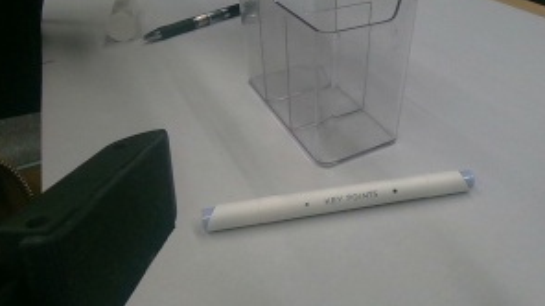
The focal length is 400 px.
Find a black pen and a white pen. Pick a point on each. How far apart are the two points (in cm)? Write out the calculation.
Black pen: at (208, 19), depth ≈ 42.4 cm
White pen: at (271, 209), depth ≈ 20.0 cm
Difference in the image plane ≈ 17.7 cm
Depth difference = 42.4 − 20.0 = 22.4 cm
Total distance = √(difference in the image plane² + depth difference²) = √(17.7² + 22.4²) = 28.5 cm
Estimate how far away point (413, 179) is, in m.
0.218
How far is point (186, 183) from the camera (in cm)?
22.9
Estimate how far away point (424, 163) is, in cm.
24.5
